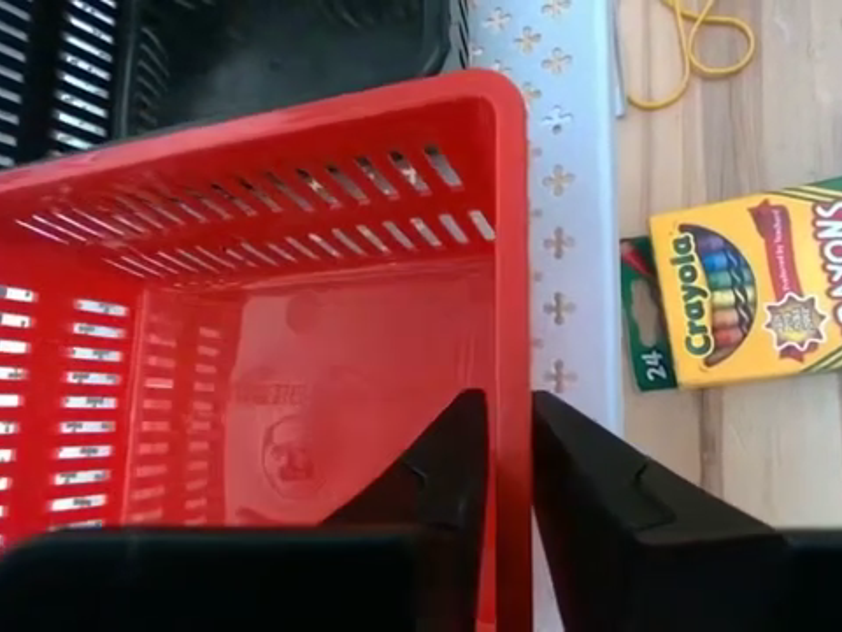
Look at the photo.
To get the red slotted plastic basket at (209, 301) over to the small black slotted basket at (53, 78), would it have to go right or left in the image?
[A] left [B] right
[A] left
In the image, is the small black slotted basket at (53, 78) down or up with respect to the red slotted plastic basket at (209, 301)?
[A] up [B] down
[A] up
